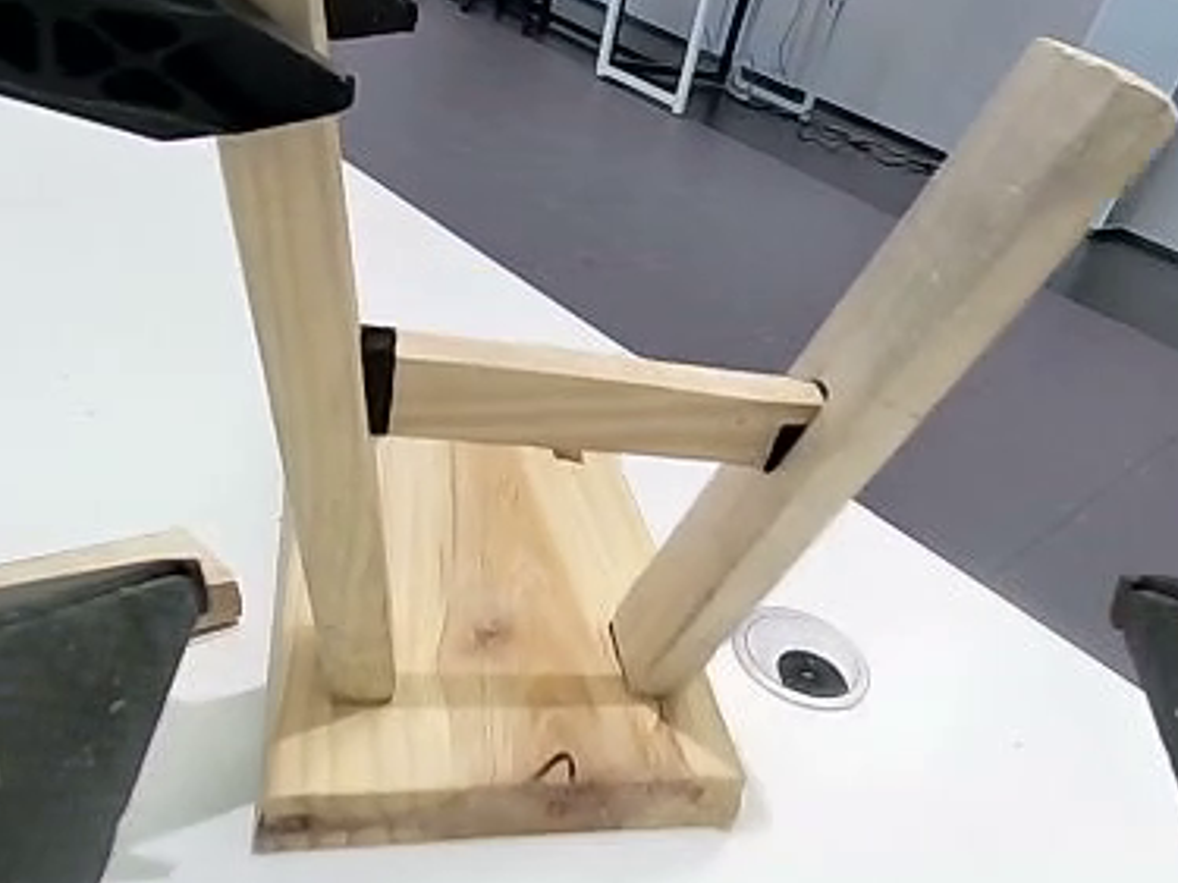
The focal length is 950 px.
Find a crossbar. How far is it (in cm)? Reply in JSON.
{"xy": [579, 403], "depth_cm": 22.7}
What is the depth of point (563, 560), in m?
0.355
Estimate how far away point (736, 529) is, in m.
0.273
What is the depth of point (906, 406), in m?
0.232
